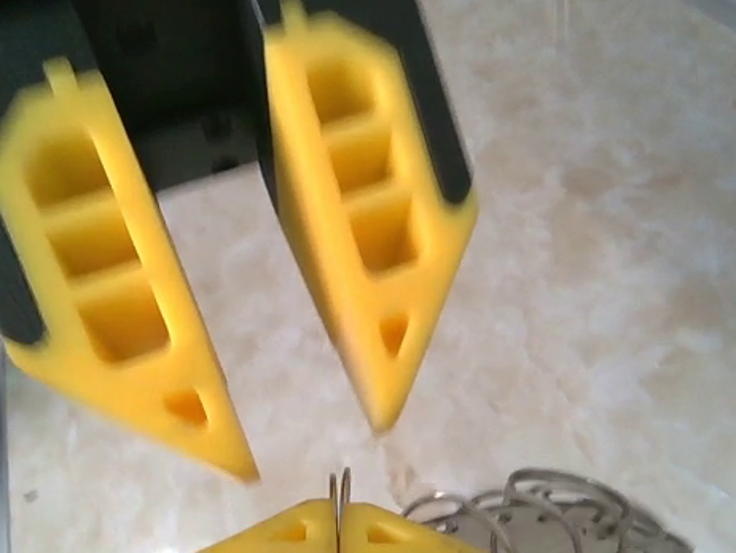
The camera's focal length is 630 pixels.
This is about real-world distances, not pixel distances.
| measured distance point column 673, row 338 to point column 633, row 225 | 0.097 metres. |
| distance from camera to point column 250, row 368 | 0.469 metres. |
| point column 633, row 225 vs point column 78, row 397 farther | Point column 633, row 225. |
